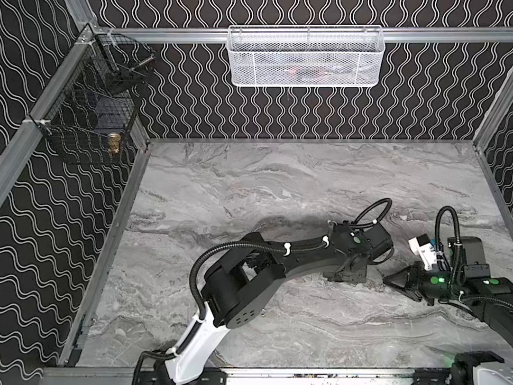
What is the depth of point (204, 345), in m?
0.587
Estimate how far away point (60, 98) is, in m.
0.768
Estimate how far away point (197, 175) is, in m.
1.132
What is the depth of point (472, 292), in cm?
63.0
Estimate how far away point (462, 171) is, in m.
1.151
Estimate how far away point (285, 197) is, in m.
1.077
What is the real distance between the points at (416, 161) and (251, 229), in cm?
58.8
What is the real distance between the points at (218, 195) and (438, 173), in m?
0.708
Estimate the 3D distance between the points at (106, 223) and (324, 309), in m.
0.673
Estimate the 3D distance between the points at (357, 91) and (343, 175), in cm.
27.0
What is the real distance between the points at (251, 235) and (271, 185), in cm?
55.8
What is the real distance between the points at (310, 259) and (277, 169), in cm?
59.8
